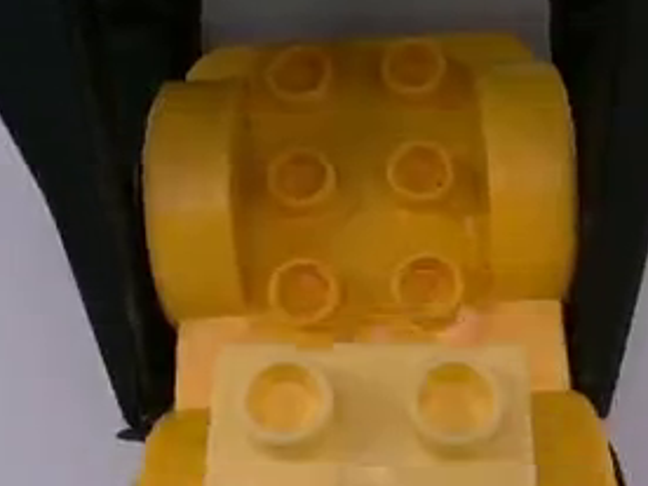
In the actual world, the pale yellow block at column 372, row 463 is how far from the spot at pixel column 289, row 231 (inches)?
About 1.6 in.
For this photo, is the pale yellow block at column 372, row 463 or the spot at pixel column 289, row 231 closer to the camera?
The pale yellow block at column 372, row 463.
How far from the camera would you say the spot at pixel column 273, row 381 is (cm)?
About 9.4 cm.
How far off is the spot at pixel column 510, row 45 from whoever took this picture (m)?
About 0.130 m.
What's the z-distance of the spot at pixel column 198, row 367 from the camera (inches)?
About 4.7 in.
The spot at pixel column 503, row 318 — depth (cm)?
About 11.7 cm.
